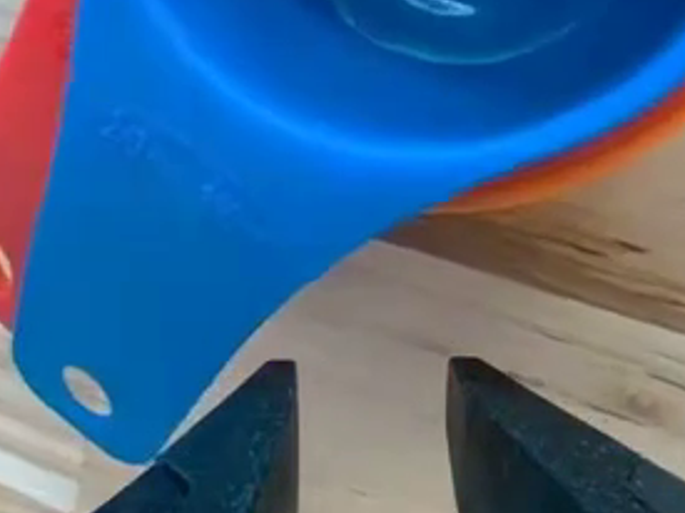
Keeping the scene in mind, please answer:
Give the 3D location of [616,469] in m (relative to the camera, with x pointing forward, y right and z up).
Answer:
(0.074, 0.025, -0.019)

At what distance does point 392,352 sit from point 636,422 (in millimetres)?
46

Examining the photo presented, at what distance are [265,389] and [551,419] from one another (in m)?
0.031

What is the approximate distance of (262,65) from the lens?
9.5 cm

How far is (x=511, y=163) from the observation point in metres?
0.086

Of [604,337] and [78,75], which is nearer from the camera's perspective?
[78,75]

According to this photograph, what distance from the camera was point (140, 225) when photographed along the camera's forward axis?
99mm

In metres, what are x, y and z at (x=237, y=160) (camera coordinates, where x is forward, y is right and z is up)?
(0.092, -0.012, 0.011)

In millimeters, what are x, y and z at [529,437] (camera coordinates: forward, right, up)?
(81, 19, -18)

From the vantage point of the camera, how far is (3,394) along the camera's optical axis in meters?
0.190

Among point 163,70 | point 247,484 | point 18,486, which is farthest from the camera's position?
point 18,486

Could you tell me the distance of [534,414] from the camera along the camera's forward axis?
87 mm

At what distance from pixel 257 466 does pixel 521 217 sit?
8.8 cm

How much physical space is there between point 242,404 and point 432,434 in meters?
0.080

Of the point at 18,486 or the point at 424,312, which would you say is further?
the point at 18,486

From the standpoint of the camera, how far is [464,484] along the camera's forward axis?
98mm

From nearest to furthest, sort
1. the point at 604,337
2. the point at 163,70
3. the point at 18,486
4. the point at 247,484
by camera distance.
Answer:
the point at 247,484 < the point at 163,70 < the point at 604,337 < the point at 18,486

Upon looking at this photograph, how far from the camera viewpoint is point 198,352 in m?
0.106

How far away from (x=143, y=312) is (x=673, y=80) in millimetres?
69

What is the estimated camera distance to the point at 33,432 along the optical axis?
189mm

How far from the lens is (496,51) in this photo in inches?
5.11

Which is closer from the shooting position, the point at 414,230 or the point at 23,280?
the point at 23,280
